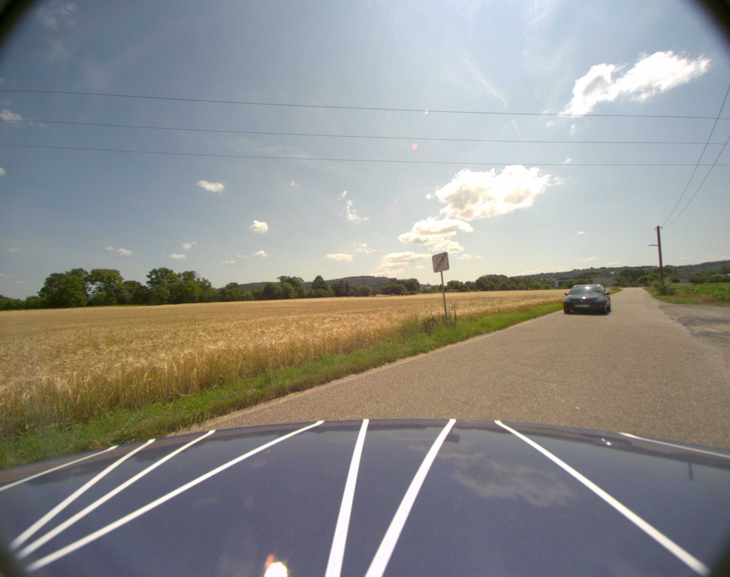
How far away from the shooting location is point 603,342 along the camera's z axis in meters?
7.39

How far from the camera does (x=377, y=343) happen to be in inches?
302

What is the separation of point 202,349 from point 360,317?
6.84 metres

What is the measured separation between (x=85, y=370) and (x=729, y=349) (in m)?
14.2

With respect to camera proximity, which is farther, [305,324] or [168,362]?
[305,324]

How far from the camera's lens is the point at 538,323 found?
1193cm

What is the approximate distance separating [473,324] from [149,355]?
11.4 meters

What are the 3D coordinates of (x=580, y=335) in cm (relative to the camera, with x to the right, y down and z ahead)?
(705, 145, 845)

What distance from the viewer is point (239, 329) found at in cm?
843

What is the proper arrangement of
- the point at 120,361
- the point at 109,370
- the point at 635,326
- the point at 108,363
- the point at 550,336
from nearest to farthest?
1. the point at 109,370
2. the point at 108,363
3. the point at 120,361
4. the point at 550,336
5. the point at 635,326

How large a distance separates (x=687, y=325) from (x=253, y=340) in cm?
1629

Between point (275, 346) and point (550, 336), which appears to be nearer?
point (275, 346)

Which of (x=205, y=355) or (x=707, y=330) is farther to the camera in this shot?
(x=707, y=330)

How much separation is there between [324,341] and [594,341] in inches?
311

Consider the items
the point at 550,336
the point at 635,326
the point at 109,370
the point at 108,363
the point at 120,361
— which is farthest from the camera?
the point at 635,326

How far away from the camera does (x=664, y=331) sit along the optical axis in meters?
9.14

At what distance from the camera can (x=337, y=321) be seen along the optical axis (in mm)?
10263

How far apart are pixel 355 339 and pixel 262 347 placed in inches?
98.5

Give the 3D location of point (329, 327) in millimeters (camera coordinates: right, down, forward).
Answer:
(-1277, 1241, 8800)

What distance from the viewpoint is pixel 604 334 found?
8.65 meters

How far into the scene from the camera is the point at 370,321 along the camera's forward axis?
432 inches

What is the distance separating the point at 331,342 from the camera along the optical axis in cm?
694

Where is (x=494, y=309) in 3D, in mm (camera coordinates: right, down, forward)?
(7081, 1022, 14173)
